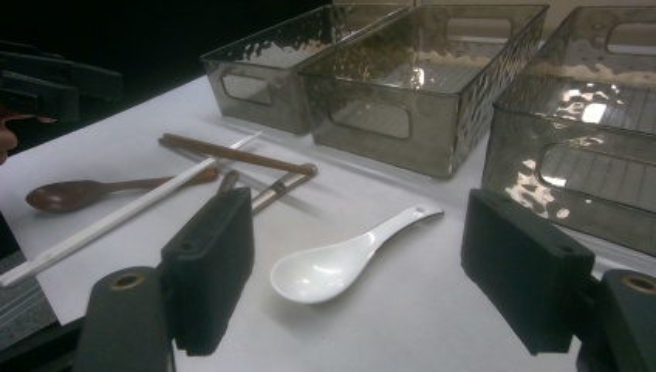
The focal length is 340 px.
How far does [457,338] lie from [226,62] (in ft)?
1.140

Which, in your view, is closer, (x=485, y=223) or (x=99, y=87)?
(x=485, y=223)

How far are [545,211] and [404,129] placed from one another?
11.4cm

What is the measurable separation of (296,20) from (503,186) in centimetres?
41.0

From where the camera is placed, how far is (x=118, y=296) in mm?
61

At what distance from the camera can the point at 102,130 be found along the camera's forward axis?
460 mm

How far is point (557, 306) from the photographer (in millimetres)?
59

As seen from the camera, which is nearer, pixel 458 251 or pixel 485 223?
pixel 485 223

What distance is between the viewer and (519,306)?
0.067 metres

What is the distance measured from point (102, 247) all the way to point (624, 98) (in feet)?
1.695

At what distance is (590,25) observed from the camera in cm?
36.4

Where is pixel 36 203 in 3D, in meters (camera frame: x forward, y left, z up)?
(0.315, 0.274, -0.017)

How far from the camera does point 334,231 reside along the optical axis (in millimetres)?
251

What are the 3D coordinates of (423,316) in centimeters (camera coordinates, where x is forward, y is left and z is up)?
(18.9, -5.4, -7.4)

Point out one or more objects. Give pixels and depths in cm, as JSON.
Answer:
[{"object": "white spoon", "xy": [341, 259], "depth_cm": 21.5}]

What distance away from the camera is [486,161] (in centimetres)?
23.3

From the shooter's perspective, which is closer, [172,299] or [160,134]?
[172,299]

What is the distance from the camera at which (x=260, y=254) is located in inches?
9.56
